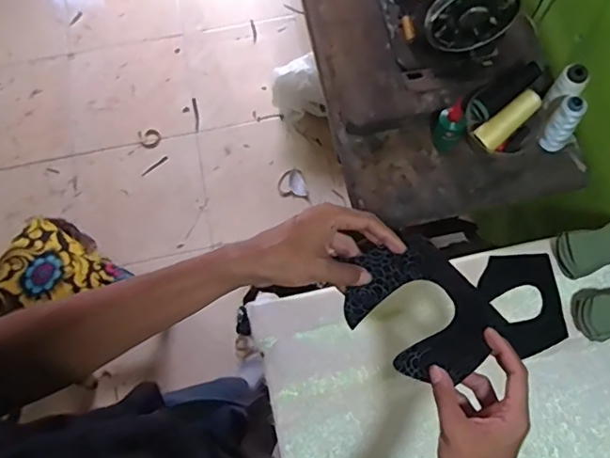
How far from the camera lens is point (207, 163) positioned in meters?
1.772

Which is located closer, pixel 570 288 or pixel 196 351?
pixel 570 288

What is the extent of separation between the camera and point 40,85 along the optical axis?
186.7 cm

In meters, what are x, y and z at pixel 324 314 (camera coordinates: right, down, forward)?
(0.030, 0.126, 0.789)

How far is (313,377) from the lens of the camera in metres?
0.771

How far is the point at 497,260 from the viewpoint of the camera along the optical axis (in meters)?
0.797

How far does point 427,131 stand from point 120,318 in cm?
61.6

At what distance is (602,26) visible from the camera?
820mm

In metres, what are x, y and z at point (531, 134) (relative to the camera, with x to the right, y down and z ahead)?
(0.369, -0.154, 0.848)

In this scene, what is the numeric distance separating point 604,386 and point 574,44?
0.562 metres

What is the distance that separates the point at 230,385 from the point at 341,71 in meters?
0.611

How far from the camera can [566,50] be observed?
0.915m

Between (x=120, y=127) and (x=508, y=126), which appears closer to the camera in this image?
(x=508, y=126)

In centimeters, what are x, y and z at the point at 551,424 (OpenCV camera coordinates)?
(34.4, 27.3, 72.3)

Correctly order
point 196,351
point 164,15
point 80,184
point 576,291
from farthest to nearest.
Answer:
1. point 164,15
2. point 80,184
3. point 196,351
4. point 576,291

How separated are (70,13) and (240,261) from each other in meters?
1.916

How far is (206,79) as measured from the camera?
1863mm

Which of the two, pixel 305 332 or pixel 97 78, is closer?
pixel 305 332

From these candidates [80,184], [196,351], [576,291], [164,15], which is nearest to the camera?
[576,291]

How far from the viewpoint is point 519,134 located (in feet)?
2.801

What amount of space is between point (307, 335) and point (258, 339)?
72 millimetres

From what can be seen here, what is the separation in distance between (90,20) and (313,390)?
1761 mm

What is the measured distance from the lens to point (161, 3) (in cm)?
204.7
